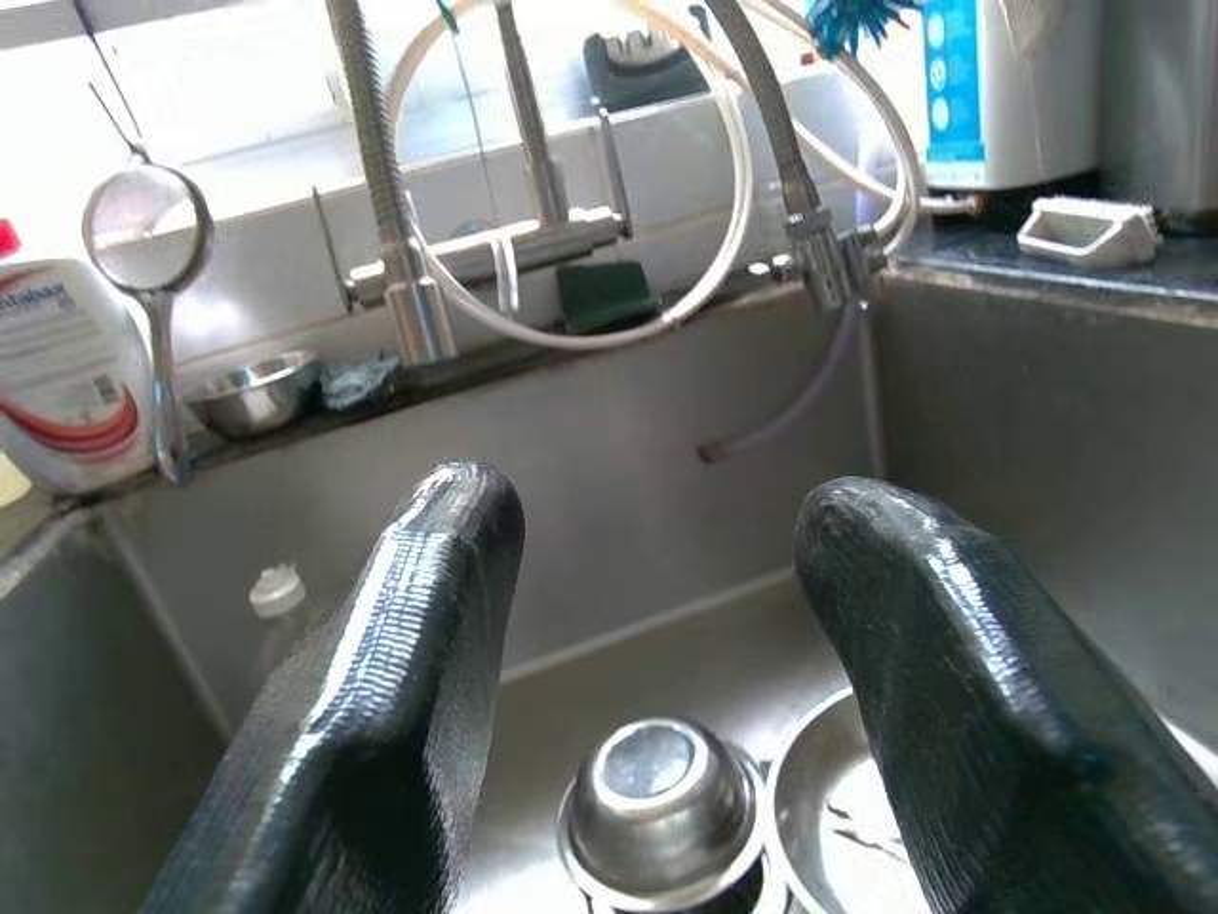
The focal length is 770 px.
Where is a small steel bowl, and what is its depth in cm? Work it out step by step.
Location: (248, 400)
Edge pixels: (198, 418), (319, 377)
Size in pixels = sqrt((319 - 198)^2 + (418 - 377)^2) = 128 px
True size ≈ 7.5 cm
Depth = focal length * true size / size in pixels = 770 * 7.5 / 128 = 45.1 cm
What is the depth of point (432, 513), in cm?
7.8
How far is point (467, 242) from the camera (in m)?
0.482
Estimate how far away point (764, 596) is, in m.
0.589
